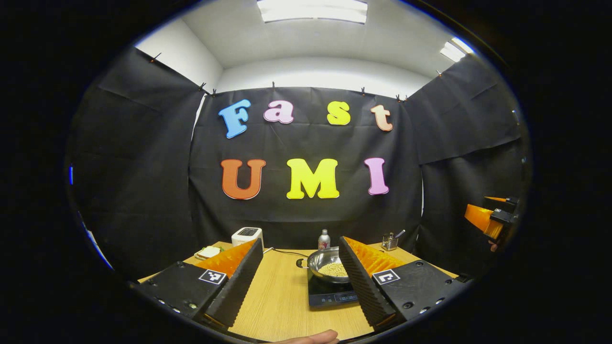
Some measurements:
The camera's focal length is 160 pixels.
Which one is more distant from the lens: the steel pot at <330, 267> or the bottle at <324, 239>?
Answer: bottle
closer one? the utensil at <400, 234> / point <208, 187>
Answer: utensil at <400, 234>
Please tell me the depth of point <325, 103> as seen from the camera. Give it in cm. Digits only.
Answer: 114.0
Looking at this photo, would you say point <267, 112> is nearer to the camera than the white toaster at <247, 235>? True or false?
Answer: false
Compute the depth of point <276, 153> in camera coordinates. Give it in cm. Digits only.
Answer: 102.1
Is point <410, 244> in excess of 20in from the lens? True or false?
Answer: true
